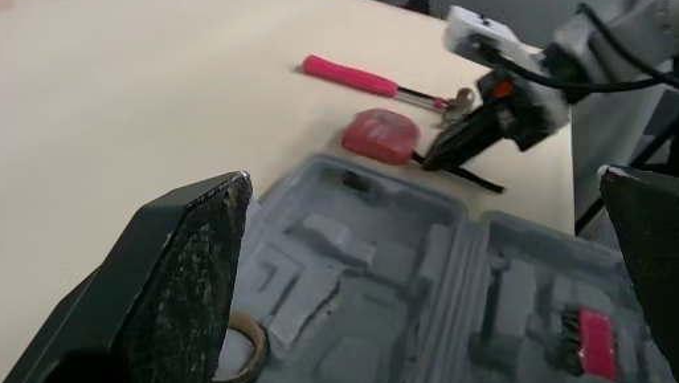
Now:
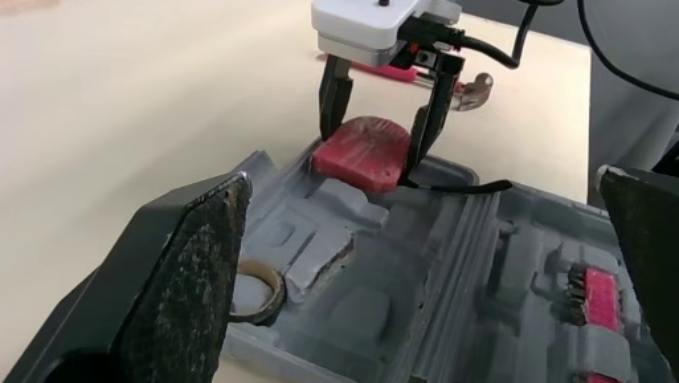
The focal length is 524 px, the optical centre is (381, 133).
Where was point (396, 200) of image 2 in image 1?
[382, 235]
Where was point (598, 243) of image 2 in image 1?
[591, 277]
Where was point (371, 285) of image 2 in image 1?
[359, 334]
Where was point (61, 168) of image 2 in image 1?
[16, 201]
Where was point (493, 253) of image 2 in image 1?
[485, 293]
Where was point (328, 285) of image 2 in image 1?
[314, 336]
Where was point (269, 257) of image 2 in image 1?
[249, 306]
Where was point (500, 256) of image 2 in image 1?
[493, 296]
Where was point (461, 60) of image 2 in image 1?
moved
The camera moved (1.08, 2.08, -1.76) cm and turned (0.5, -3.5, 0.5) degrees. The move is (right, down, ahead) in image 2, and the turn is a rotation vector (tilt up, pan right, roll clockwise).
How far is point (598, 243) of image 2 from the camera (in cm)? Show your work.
In image 1: (591, 277)
Lens distortion: small
With the camera's turn undone = (591, 277) rotated by (-0.5, 3.5, -0.5) degrees = (631, 284)
Shift in y = 284 - 243 = 41 px
Pixels from centre = 284 - 133 = 151 px
Depth = (focal length * move down - pixels from centre * move ahead) / shift = (524 * 2.08 - 151 * (-1.76)) / 41 = (1089.92 - (-265.76)) / 41 = 1355.68 / 41 = 33.1 cm
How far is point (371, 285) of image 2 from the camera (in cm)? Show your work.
In image 1: (359, 334)
Lens distortion: small
With the camera's turn undone = (359, 334) rotated by (-0.5, 3.5, -0.5) degrees = (393, 339)
Shift in y = 339 - 285 = 54 px
Pixels from centre = 339 - 133 = 206 px
Depth = (focal length * move down - pixels from centre * move ahead) / shift = (524 * 2.08 - 206 * (-1.76)) / 54 = (1089.92 - (-362.56)) / 54 = 1452.48 / 54 = 26.9 cm
